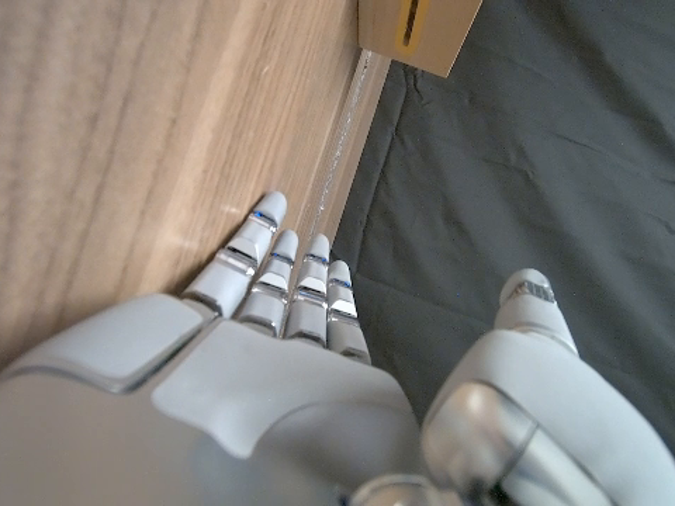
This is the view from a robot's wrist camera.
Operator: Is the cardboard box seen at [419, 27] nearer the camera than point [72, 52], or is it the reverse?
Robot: point [72, 52]
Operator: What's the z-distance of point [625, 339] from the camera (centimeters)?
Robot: 60
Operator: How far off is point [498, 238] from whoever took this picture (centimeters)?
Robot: 62
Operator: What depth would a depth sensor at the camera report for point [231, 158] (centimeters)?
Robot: 13
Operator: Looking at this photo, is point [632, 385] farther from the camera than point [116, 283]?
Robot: Yes
